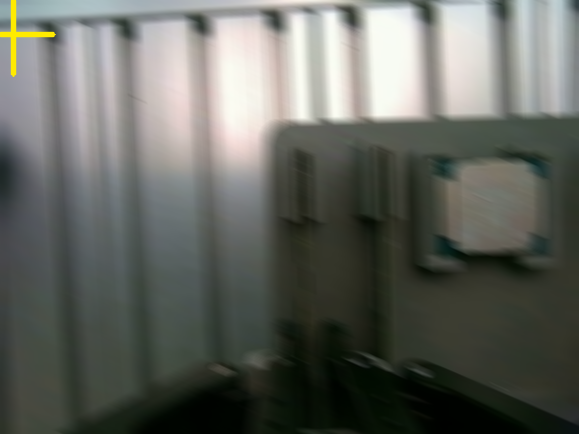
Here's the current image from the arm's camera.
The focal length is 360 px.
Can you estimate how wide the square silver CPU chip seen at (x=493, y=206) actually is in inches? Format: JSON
{"value_in": 1.7}

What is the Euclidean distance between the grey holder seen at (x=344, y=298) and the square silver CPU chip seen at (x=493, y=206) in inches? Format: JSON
{"value_in": 3.3}

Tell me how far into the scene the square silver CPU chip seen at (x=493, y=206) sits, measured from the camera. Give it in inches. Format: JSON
{"value_in": 6.5}

